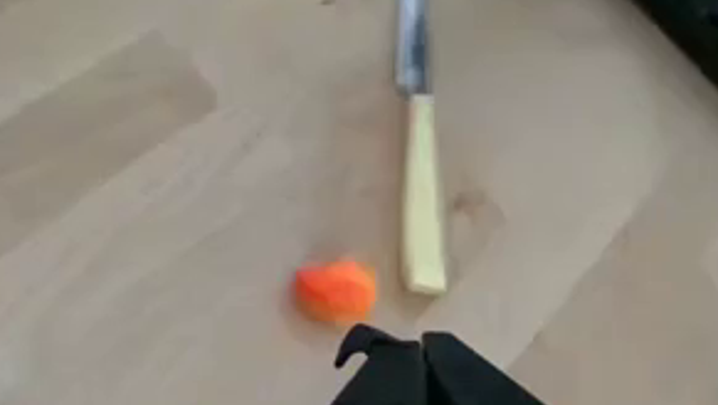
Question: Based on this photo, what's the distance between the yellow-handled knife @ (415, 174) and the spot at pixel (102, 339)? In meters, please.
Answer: They're about 0.17 meters apart.

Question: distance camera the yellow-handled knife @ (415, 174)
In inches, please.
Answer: The camera is 16 inches from the yellow-handled knife @ (415, 174).

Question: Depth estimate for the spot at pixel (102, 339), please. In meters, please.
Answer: The depth is 0.32 meters.

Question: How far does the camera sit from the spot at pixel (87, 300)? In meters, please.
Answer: Estimated at 0.32 meters.

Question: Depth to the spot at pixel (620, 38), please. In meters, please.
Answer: 0.52 meters from the camera.

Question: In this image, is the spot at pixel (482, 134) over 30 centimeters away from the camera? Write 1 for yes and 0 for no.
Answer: 1

